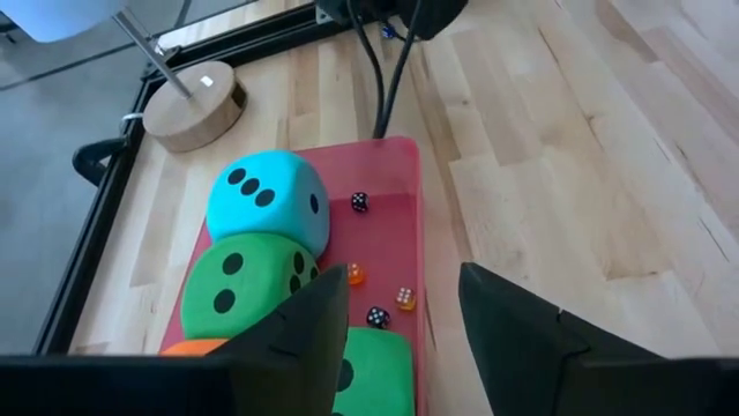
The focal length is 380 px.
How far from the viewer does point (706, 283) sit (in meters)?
0.252

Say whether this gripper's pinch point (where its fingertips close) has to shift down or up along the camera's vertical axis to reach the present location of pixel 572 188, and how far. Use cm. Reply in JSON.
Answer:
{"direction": "up", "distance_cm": 3.8}

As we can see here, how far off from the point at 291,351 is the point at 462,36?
481 millimetres

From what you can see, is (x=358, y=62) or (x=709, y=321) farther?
(x=358, y=62)

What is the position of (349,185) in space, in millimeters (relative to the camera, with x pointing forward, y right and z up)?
(360, -22, 25)

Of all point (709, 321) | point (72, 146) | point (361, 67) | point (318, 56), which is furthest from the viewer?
point (72, 146)

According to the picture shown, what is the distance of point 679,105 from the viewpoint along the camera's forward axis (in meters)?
0.328

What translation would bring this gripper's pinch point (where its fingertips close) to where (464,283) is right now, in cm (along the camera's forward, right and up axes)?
(-0.7, 1.5, -0.1)

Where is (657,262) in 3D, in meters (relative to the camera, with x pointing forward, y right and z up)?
(0.267, 0.206, -0.037)

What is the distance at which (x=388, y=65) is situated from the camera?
18.41 inches

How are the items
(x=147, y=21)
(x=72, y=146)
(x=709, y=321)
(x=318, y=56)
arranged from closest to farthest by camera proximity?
(x=709, y=321) < (x=318, y=56) < (x=72, y=146) < (x=147, y=21)

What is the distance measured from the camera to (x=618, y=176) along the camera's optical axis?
309mm

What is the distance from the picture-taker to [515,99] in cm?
38.3

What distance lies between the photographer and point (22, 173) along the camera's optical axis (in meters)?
2.346

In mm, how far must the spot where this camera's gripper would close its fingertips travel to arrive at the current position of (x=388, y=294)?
204

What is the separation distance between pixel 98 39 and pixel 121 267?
3688 mm

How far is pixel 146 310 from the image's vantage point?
0.368 m

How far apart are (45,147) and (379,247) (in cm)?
305.1

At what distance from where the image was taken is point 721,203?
276 mm

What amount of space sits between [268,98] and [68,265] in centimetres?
30.1

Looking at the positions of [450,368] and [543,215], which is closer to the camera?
[450,368]

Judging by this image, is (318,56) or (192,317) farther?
(318,56)

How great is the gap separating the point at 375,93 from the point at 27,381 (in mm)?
443

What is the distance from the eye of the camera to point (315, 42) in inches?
21.29

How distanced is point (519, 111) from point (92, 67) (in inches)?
139.71

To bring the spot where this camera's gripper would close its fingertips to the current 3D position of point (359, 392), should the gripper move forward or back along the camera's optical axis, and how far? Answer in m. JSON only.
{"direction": "forward", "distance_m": 0.086}

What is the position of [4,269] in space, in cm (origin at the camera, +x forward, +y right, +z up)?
(190.1, -189.1, -30.0)
